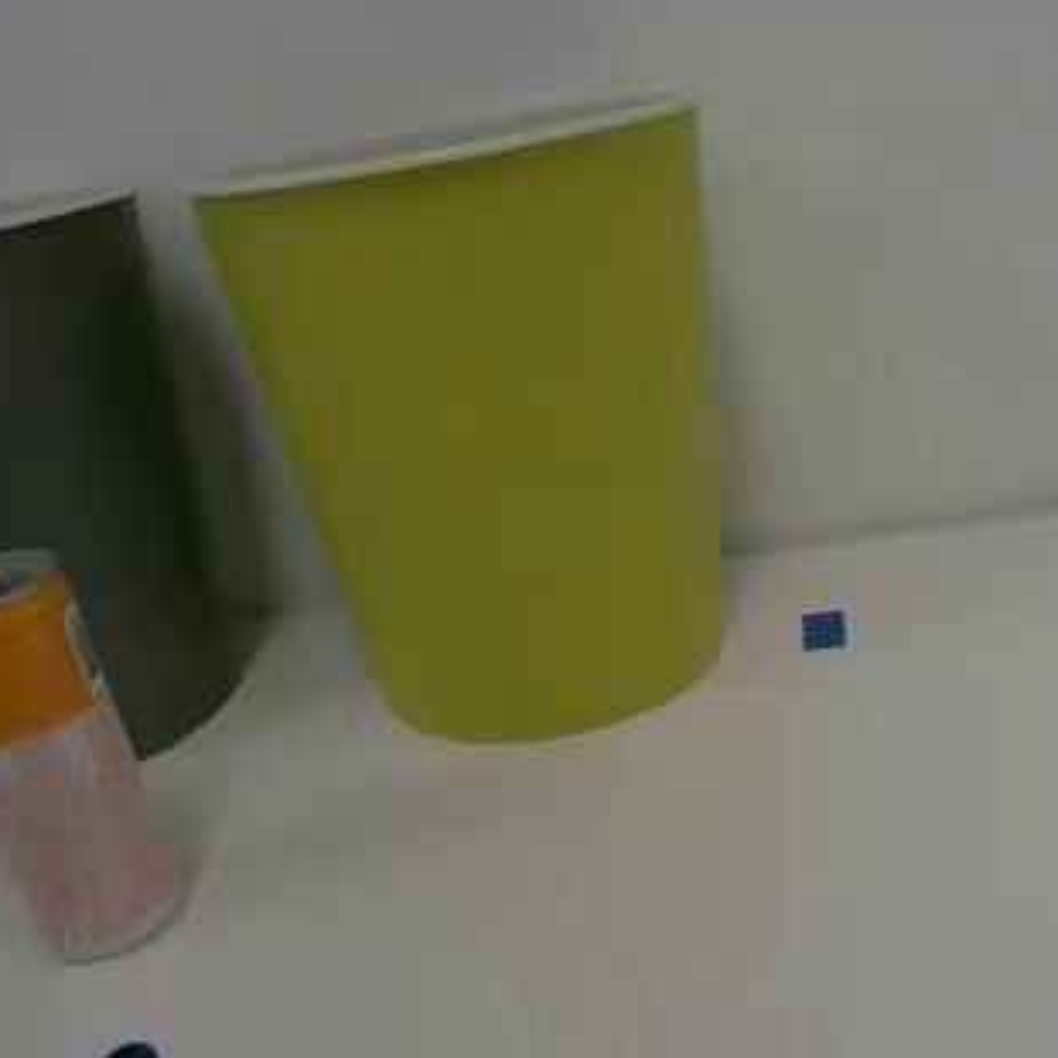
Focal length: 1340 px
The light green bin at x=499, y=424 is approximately 0.17 meters in width.
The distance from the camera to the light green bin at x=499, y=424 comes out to 0.48 meters.
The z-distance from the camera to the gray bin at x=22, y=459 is 0.51 meters.
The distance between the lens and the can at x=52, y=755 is 0.42 meters.
